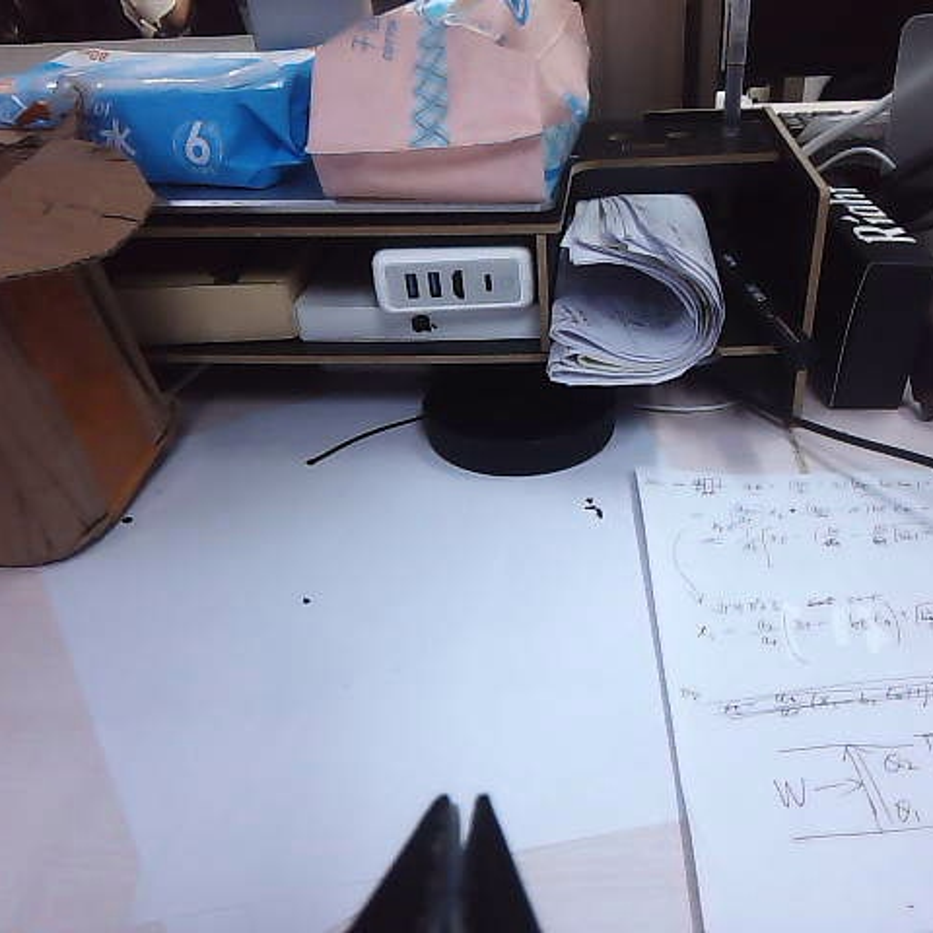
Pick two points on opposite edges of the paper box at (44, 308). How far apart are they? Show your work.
Real span: about 17.0 cm
Edges: (44, 142), (44, 560)
Apparent span = 560 - 142 = 418 px
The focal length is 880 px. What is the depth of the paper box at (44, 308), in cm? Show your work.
Depth = focal length * real span / apparent span = 880 * 17.0 / 418 = 35.8 cm
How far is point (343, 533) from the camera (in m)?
0.388
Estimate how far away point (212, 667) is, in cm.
32.0
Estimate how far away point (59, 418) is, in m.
0.356
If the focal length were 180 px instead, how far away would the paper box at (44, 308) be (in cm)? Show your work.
Depth = focal length * real span / apparent span = 180 * 17.0 / 418 = 7.3 cm
